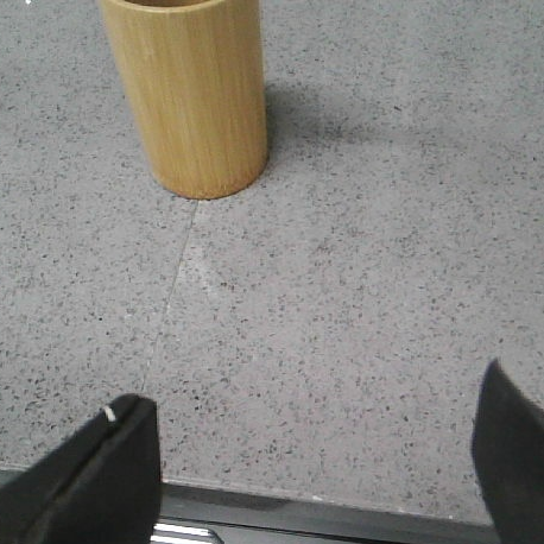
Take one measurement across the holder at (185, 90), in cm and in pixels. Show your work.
Actual size ≈ 7.5 cm
Edges: (128, 101), (263, 93)
Size in the image = √((263 - 128)² + (101 - 93)²) = 135 px
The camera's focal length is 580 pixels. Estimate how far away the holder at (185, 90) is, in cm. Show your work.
Distance = focal length · actual size / size in the image = 580 · 7.5 / 135 = 32.2 cm
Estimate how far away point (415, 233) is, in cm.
36.0
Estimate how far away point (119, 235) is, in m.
0.362
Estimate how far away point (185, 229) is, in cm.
36.3
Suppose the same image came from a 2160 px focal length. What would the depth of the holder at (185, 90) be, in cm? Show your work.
Distance = focal length · actual size / size in the image = 2160 · 7.5 / 135 = 120.0 cm
